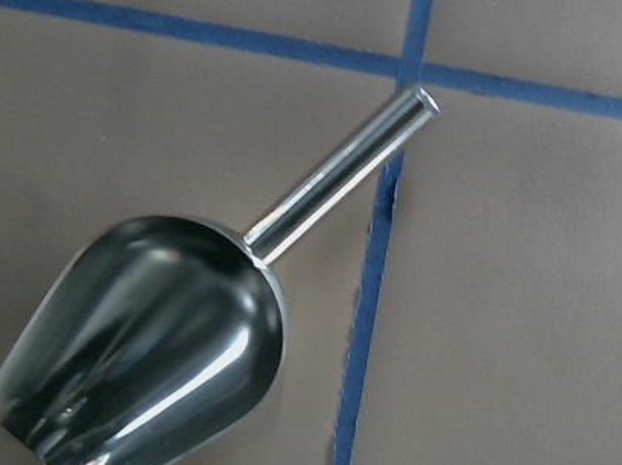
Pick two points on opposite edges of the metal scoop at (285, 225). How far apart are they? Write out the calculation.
True size ≈ 23.4 cm
Endpoints: (31, 448), (430, 99)
Size in pixels = √((430 - 31)² + (448 - 99)²) = 530 px
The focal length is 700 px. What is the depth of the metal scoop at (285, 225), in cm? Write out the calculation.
Depth = focal length · true size / size in pixels = 700 · 23.4 / 530 = 30.9 cm
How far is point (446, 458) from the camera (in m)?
0.34
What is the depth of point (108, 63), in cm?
32.3
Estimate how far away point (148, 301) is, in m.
0.30
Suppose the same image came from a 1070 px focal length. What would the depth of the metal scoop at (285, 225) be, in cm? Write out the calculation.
Depth = focal length · true size / size in pixels = 1070 · 23.4 / 530 = 47.2 cm
